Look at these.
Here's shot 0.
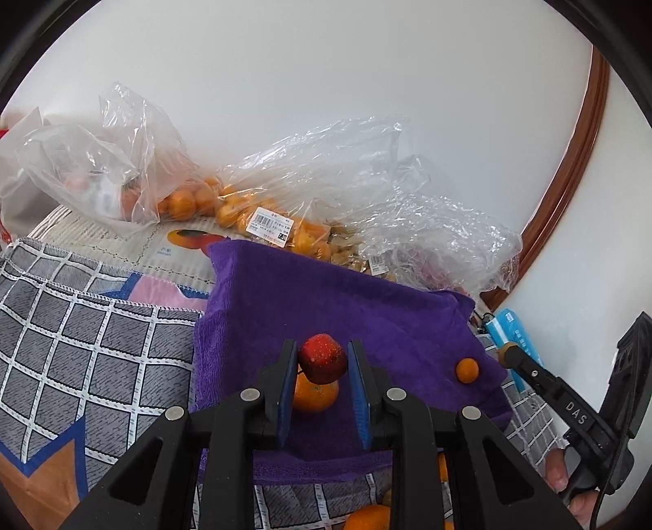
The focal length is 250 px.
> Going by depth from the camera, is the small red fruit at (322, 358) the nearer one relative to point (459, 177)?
Yes.
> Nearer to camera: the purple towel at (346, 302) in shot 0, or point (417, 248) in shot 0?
The purple towel at (346, 302) in shot 0.
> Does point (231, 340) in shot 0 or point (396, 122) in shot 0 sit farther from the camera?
Point (396, 122) in shot 0.
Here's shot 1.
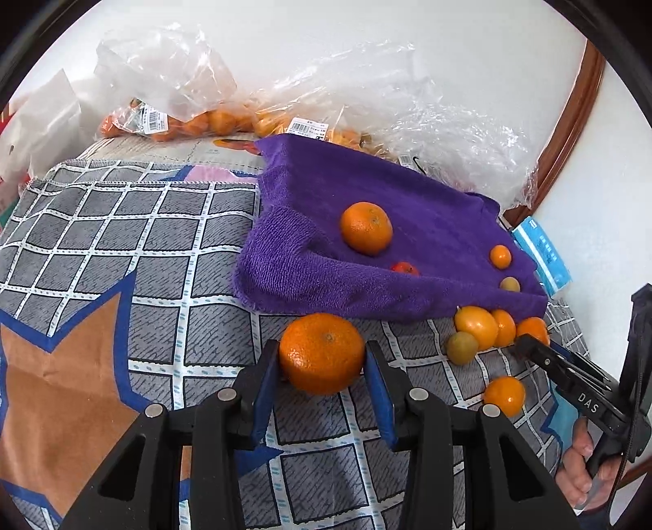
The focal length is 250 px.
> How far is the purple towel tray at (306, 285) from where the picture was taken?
13.0cm.
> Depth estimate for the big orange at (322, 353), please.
9.9cm.
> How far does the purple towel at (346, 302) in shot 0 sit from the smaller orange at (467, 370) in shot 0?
17.9cm.
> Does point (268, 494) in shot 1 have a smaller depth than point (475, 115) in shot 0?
Yes.
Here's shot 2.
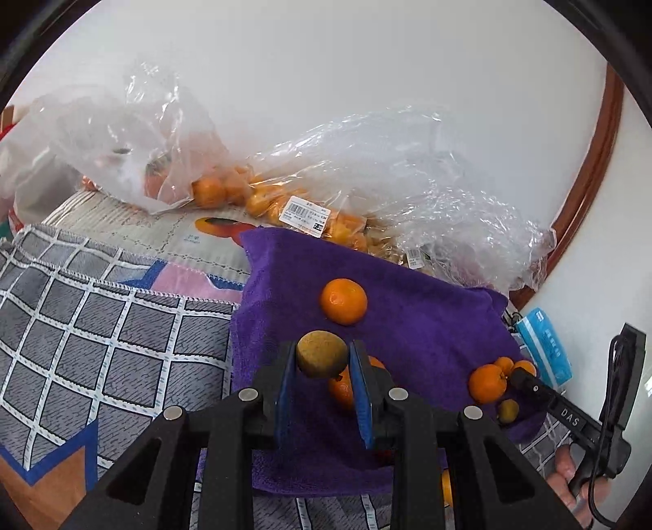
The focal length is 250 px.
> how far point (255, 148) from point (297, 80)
12.1cm.
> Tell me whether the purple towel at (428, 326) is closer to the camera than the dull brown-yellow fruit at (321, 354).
No.
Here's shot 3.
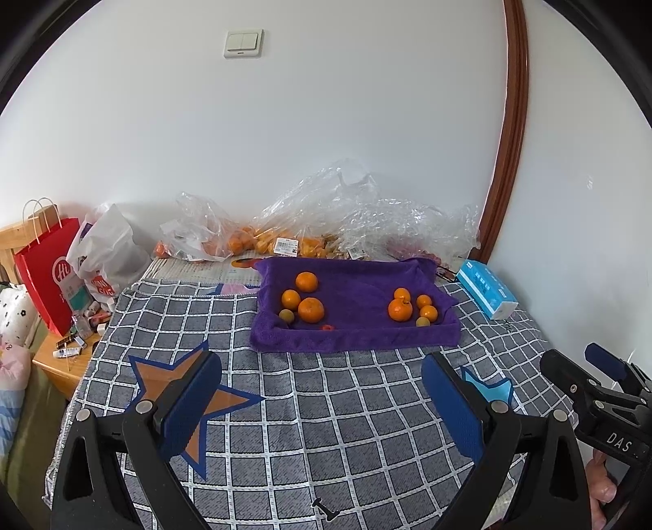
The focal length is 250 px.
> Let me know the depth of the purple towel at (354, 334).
35.2cm.
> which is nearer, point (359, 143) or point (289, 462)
Point (289, 462).
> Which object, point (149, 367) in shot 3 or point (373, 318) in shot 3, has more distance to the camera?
Point (373, 318) in shot 3.
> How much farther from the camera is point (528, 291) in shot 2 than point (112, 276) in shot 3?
8.2cm.
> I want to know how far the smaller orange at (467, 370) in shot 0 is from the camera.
26.5cm.
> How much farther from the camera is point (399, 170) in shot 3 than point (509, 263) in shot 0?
15.5cm.
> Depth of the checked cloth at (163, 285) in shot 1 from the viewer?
12.3cm.
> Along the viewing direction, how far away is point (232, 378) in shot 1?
10.6cm.
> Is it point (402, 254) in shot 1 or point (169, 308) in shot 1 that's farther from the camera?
Point (402, 254) in shot 1.
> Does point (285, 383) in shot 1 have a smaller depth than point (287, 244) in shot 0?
Yes.
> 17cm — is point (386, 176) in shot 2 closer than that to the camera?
No.
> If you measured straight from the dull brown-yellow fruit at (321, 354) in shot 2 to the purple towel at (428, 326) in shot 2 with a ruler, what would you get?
19.8cm.
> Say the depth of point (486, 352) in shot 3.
36.4cm.
